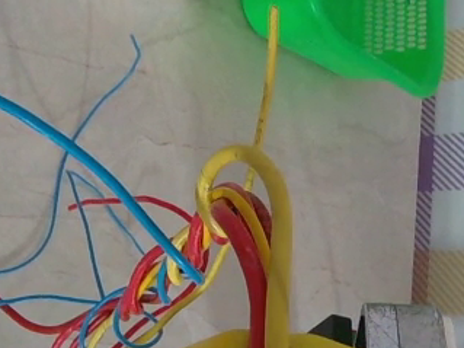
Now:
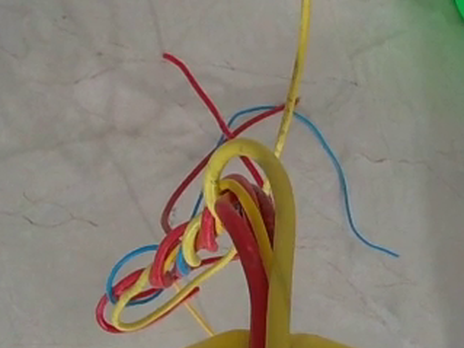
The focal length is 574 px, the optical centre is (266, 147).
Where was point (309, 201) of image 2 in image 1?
[91, 177]
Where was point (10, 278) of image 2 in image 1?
out of view
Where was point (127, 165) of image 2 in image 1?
out of view
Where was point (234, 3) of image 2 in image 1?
out of view
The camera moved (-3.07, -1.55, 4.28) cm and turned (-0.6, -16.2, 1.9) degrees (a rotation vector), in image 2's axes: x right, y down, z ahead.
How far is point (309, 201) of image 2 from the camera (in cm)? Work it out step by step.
Match in image 1: (91, 177)
Lens distortion: small
Corrected for the turn = (91, 177) rotated by (0.6, 16.2, -1.9) degrees = (259, 173)
Shift in x = 259 − 309 = -50 px
Pixels from centre = 259 − 266 = -7 px
Depth = (focal length × move right − pixels from centre × move ahead) ÷ shift = (574 × (-3.07) − (-7) × 4.28) ÷ (-50) = (-1762.18 − (-29.96)) ÷ (-50) = -1732.22 ÷ (-50) = 34.6 cm
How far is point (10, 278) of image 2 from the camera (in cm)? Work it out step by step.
Match in image 1: out of view, so can't triangulate
Depth by eye ≈ 24.4 cm
